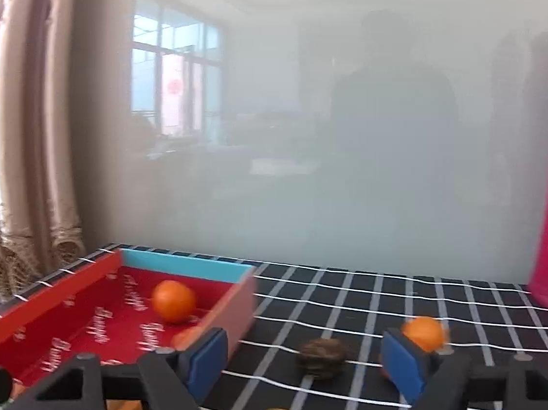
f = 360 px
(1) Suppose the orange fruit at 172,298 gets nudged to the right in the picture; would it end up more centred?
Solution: Yes.
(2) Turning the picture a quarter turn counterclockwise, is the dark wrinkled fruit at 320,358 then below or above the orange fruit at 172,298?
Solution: Above.
